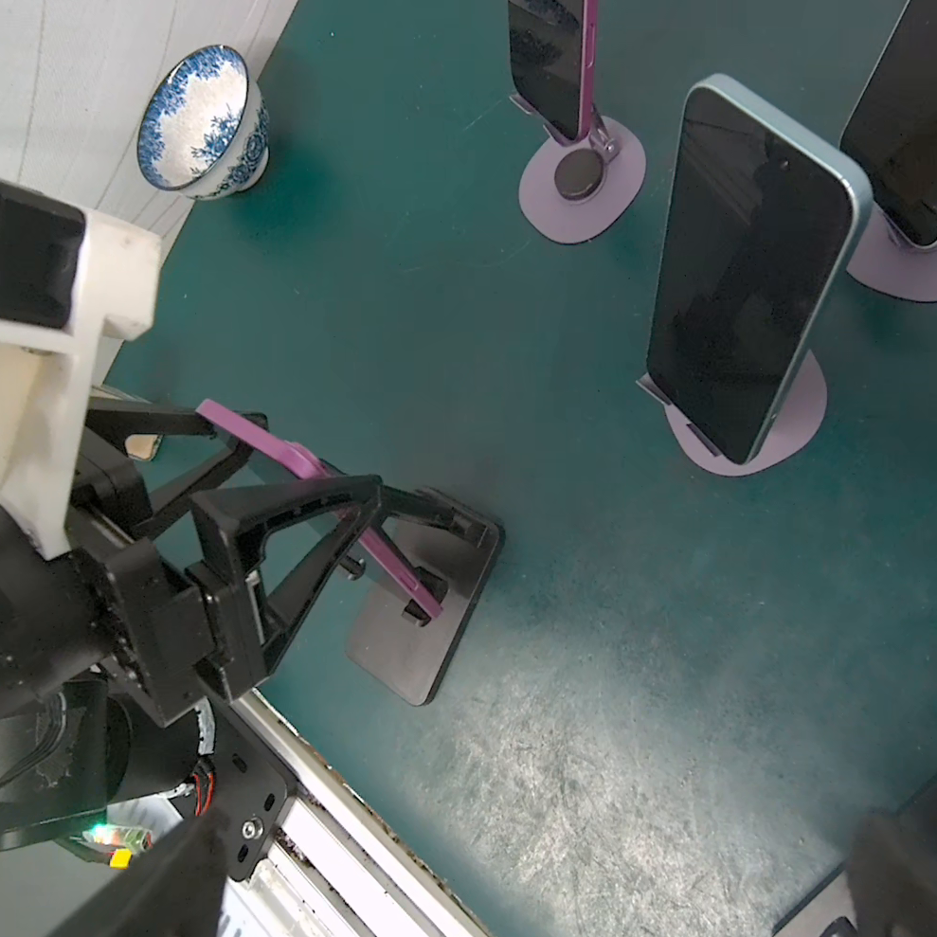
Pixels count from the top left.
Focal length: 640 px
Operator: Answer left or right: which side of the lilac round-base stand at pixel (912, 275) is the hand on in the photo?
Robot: Left.
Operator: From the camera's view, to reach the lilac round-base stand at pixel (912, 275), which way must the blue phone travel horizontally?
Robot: Right.
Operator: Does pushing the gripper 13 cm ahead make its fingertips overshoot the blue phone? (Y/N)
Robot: N.
